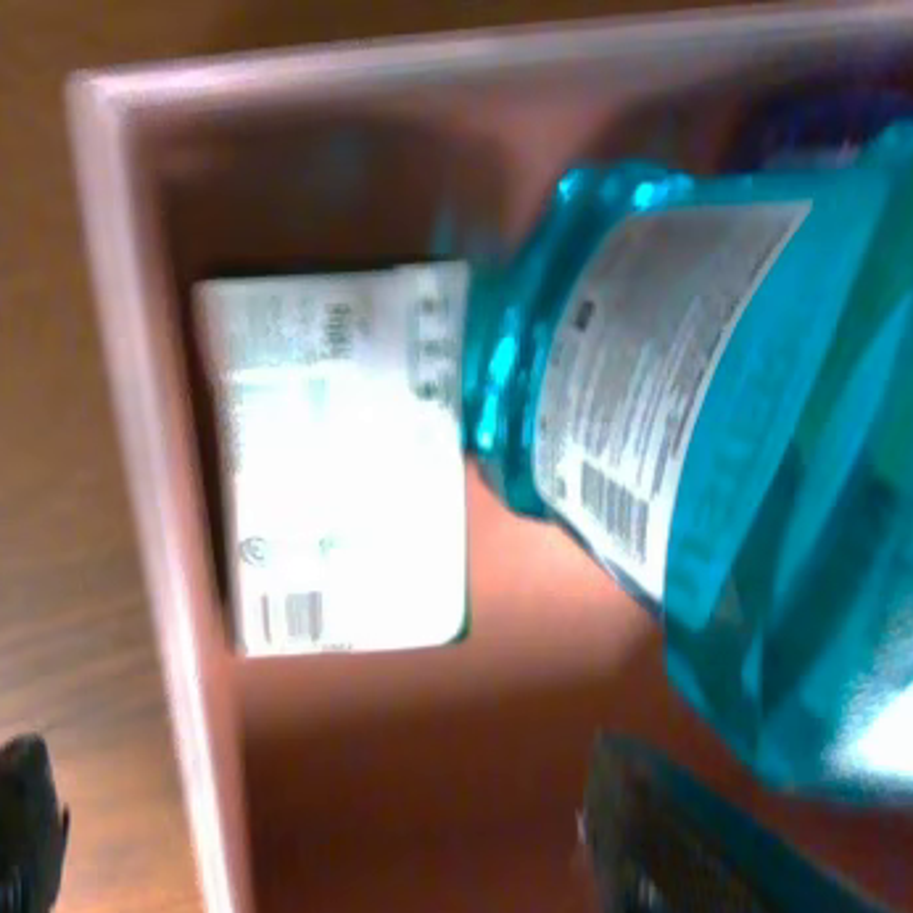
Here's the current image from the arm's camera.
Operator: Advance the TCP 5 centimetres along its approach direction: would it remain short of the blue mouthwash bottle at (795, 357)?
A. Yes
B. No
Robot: B.
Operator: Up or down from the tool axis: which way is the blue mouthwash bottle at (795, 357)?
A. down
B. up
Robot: B.
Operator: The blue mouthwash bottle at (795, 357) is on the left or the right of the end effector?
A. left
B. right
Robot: B.
